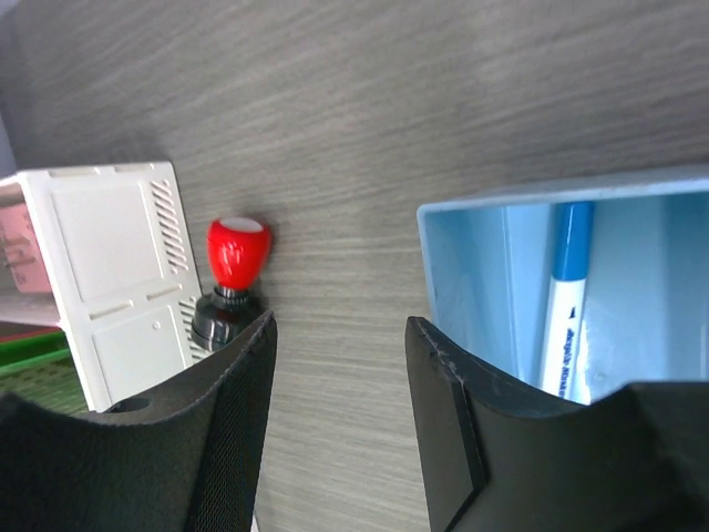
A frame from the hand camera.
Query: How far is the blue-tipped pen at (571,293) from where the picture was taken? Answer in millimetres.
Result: 167 mm
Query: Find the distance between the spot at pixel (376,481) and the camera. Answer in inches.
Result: 10.5 in
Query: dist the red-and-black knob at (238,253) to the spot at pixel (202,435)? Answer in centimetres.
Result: 17.8 cm
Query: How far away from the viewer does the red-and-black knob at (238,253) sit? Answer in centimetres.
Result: 23.8 cm
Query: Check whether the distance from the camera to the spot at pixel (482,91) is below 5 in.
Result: no
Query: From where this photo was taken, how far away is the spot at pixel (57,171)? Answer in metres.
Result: 0.230 m
